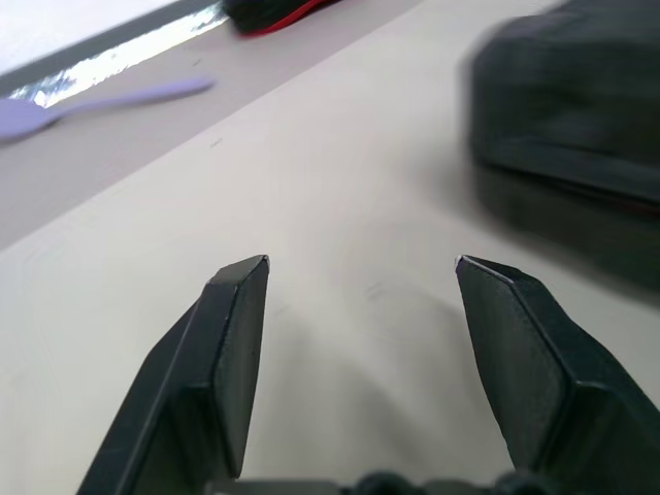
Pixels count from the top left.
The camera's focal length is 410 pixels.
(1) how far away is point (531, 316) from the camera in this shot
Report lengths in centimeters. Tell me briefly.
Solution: From where the picture was taken, point (531, 316) is about 6.9 centimeters away.
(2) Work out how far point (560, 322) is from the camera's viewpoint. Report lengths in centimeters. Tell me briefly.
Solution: From the viewpoint of this photo, point (560, 322) is 6.7 centimeters away.
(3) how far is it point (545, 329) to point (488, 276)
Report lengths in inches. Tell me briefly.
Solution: In the real scene, point (545, 329) and point (488, 276) are separated by 0.9 inches, point to point.
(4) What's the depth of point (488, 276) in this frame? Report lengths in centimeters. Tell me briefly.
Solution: The z-distance from the camera to point (488, 276) is 8.6 centimeters.
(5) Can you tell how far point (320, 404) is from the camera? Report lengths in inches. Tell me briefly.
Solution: Point (320, 404) lies at roughly 4.3 inches from the camera.
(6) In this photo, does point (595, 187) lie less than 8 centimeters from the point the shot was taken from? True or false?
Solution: false
